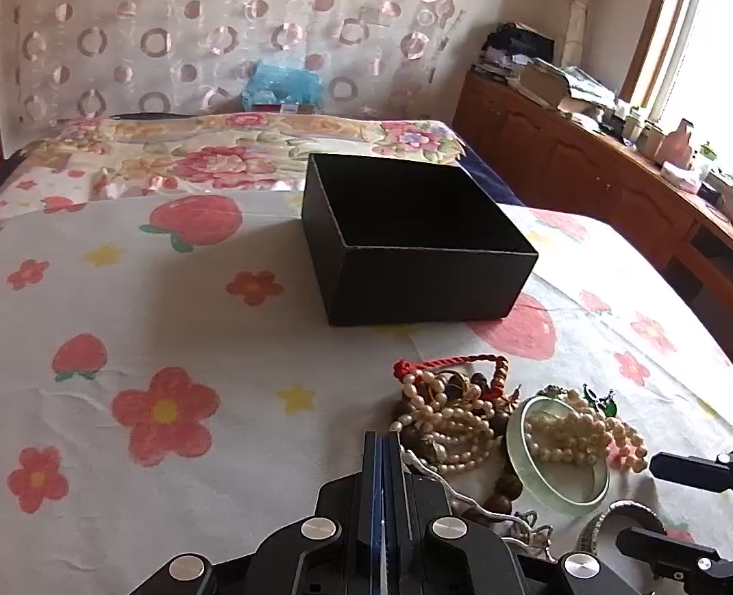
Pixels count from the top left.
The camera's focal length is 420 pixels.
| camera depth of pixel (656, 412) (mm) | 243 |
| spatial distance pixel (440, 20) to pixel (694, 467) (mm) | 2251 |
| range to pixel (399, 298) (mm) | 242 |
